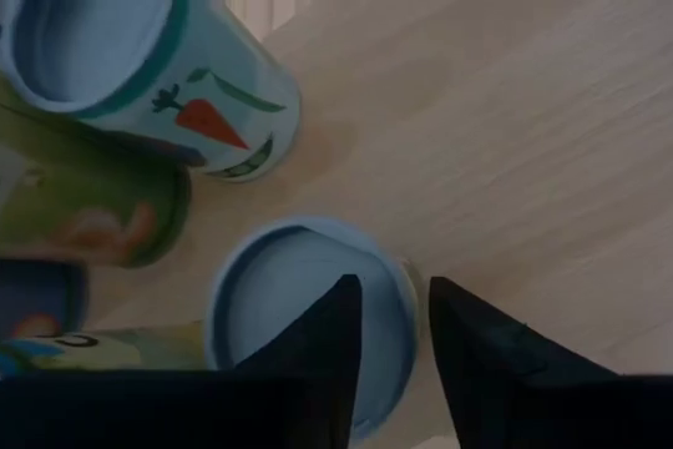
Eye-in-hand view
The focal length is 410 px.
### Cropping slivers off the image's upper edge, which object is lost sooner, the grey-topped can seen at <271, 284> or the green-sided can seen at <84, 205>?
the green-sided can

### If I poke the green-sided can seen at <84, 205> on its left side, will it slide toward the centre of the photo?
yes

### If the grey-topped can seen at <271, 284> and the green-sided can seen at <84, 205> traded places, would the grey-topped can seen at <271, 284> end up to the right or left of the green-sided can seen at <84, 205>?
left

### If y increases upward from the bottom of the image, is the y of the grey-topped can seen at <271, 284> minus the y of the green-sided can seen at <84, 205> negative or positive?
negative

